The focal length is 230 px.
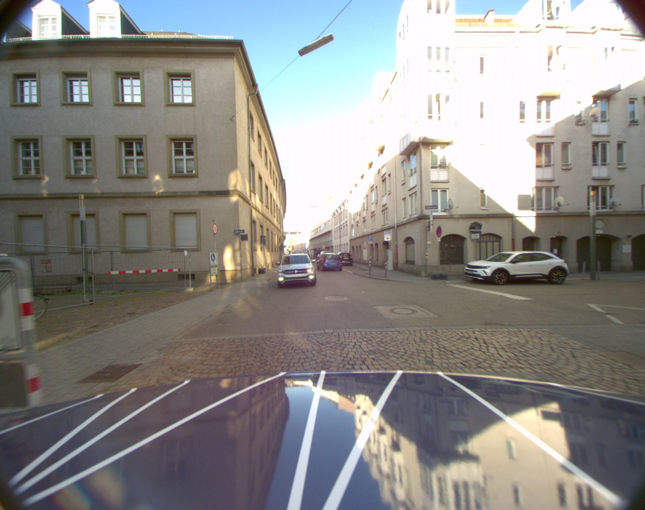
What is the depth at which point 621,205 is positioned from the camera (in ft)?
43.0

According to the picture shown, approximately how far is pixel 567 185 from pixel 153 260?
81.2 feet

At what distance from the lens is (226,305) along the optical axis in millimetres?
7830

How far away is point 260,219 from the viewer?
745 inches

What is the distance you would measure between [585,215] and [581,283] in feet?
16.5

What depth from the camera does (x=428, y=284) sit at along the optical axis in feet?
38.9

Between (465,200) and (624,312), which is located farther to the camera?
(465,200)

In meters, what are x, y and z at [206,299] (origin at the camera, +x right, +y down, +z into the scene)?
(-4.65, 1.65, 9.01)

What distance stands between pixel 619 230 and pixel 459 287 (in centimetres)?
1219

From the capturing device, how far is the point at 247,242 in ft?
42.0

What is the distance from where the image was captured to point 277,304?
7.59 meters

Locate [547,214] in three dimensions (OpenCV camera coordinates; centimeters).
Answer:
(1351, -263, 1368)

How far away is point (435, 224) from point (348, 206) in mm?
23440

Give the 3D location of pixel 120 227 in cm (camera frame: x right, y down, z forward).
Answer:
(-1145, -168, 1277)

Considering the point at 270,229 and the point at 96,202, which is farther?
the point at 270,229

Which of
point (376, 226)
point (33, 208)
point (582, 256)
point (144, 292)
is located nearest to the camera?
point (144, 292)

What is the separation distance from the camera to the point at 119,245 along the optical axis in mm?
12806

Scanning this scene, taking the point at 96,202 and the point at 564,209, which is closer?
the point at 96,202

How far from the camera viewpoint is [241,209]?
13.6 m

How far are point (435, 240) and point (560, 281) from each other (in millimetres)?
5621

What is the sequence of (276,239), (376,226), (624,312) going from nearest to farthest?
(624,312)
(376,226)
(276,239)

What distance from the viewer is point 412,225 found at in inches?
579

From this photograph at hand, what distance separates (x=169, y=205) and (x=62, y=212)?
5.84 meters
